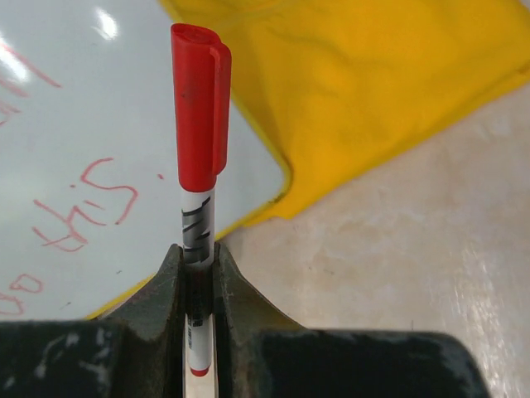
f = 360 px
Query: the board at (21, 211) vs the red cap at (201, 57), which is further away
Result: The board.
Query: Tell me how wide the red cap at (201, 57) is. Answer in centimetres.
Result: Around 1.4 centimetres.
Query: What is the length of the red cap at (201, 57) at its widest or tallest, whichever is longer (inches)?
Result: Around 1.7 inches.
